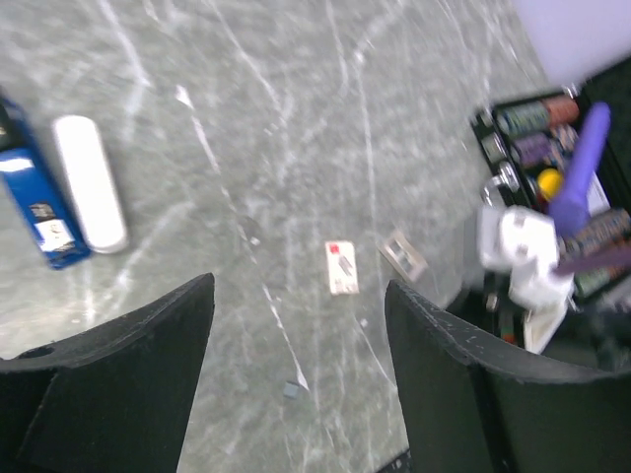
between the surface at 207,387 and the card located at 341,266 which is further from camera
card located at 341,266
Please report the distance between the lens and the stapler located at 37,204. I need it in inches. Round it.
11
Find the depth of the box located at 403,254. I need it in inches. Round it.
18
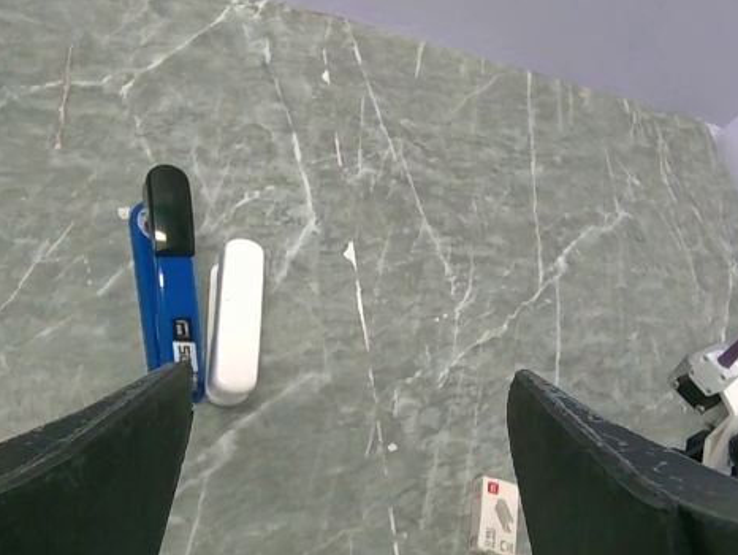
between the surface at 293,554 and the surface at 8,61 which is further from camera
surface at 8,61
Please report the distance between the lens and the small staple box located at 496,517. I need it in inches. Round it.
17
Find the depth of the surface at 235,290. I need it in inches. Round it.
16
